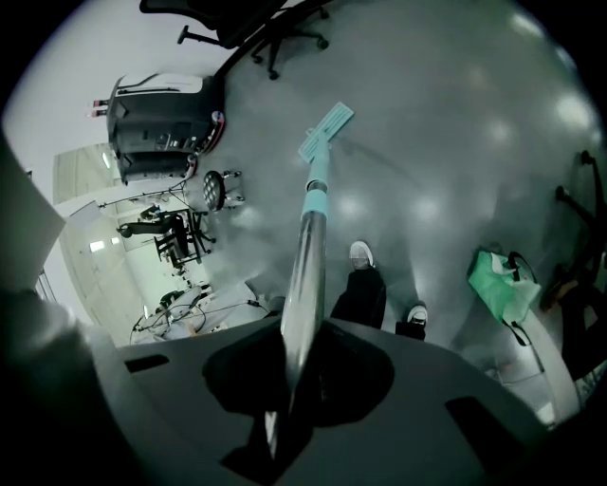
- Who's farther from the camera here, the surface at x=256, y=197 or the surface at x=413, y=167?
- the surface at x=256, y=197
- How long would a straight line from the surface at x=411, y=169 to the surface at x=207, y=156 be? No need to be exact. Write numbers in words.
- one thousand nine hundred fifty-five millimetres
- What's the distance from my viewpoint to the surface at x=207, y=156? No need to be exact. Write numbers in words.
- one thousand three hundred fifty millimetres
